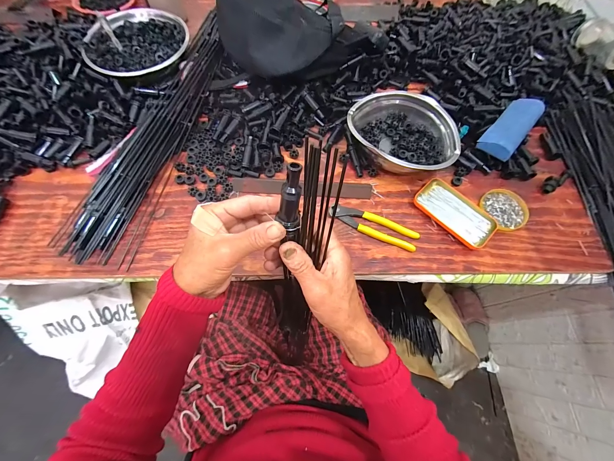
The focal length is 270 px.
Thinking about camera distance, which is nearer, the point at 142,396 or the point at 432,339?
the point at 142,396

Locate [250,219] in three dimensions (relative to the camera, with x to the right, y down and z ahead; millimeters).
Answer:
(-62, -12, 297)

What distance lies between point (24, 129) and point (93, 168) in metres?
0.170

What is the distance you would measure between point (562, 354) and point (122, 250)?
1.217 metres

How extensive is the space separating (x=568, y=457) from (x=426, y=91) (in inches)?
45.89

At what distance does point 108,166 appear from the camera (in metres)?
0.507

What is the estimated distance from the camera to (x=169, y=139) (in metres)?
0.539

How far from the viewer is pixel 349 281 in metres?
0.273

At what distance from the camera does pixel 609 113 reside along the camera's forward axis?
60.0 cm

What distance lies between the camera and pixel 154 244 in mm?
483

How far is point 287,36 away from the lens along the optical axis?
0.537 m

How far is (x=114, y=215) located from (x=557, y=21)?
121.5 cm

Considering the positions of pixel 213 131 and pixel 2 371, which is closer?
pixel 213 131

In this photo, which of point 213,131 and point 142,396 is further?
point 213,131

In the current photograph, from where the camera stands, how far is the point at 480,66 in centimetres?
59.1

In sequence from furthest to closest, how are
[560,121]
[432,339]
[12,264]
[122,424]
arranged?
[432,339]
[560,121]
[12,264]
[122,424]

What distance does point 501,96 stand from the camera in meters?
0.600

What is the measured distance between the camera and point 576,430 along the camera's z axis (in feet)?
2.583

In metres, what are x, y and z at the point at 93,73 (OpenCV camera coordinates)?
(-0.468, -0.342, 0.583)

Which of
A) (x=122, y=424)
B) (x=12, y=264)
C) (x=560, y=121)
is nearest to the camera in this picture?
(x=122, y=424)

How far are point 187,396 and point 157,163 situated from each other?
1.485 feet

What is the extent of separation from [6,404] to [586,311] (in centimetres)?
217.8

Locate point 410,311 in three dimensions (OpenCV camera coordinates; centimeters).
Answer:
(41.4, 32.4, 107.0)
